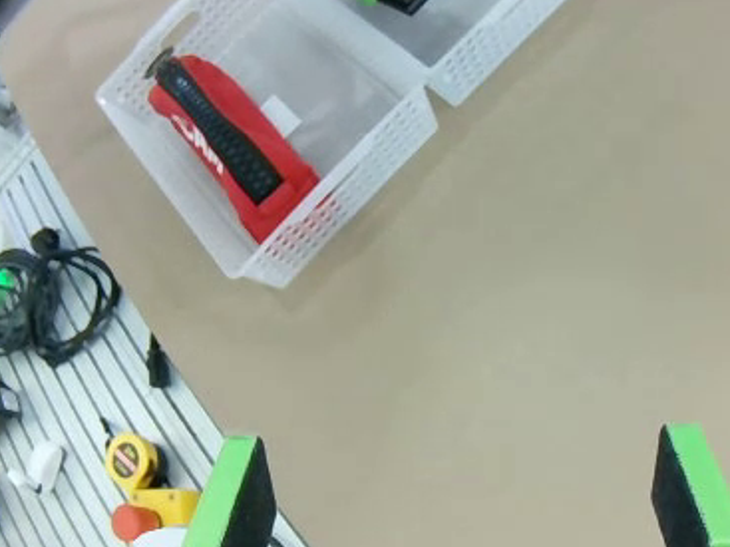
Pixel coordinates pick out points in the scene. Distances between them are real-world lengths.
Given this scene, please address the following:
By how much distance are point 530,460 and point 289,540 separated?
1.025 feet

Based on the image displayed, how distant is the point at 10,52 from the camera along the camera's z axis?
918 mm

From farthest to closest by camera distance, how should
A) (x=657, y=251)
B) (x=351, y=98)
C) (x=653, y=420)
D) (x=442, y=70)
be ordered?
(x=351, y=98), (x=442, y=70), (x=657, y=251), (x=653, y=420)

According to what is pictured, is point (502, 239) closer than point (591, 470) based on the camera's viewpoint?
No

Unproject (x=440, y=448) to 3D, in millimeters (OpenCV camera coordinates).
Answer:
(53, 128, 516)

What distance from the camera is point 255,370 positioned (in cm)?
59.8

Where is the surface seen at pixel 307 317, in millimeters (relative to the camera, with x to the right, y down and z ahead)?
(-48, 36, 593)

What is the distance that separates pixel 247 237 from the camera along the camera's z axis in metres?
0.634

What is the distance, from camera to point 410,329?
21.78 inches

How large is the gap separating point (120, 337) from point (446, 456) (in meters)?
0.493

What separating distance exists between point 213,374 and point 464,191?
0.862 ft

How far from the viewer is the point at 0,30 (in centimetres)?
262.0

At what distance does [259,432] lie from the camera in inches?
22.83

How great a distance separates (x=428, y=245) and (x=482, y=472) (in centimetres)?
18.1

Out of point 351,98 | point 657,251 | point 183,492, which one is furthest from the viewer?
point 183,492

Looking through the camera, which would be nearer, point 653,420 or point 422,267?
point 653,420

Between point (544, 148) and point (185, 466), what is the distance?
50.6 centimetres

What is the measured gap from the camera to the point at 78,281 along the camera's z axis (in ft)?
2.964

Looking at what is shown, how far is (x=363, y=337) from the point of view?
1.861 feet

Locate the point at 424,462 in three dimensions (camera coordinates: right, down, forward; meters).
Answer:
(0.042, 0.139, 0.518)

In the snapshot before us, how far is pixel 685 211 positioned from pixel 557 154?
0.365 ft

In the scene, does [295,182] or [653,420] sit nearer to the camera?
[653,420]

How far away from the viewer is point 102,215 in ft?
2.394
